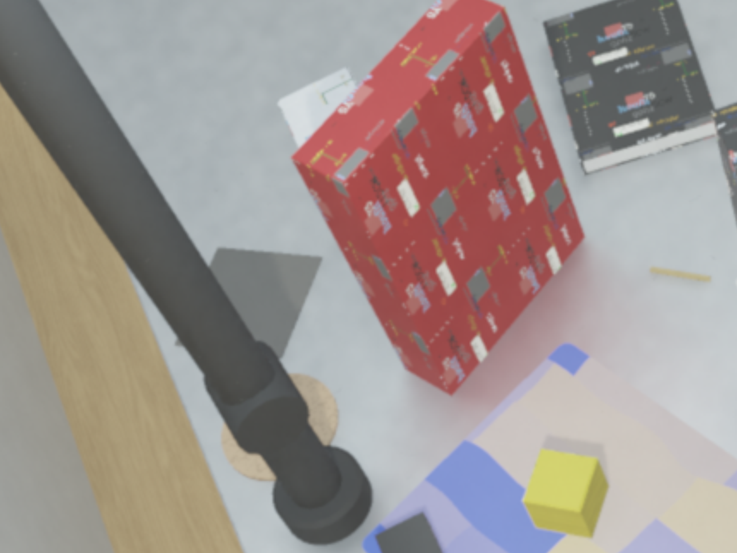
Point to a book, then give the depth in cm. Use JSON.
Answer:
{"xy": [629, 77], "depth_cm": 150.8}

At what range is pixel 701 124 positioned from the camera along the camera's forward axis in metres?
1.45

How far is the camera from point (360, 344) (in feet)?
4.75

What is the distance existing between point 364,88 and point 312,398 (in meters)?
0.31

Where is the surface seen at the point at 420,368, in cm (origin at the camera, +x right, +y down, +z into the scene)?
(4.2, 7.5, 138.7)

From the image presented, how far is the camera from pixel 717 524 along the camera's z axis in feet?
4.09

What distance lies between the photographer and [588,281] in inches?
55.67

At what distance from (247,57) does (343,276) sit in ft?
1.03

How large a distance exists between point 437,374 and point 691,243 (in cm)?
23.9

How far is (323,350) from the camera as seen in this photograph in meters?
1.46

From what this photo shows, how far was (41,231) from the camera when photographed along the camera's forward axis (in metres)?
2.72

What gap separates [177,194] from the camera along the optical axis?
5.327ft

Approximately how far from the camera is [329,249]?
5.000ft

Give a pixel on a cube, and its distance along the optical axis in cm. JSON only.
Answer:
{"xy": [566, 493], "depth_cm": 124.9}

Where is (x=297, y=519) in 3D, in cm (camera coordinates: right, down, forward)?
(-5.5, 18.8, 132.3)
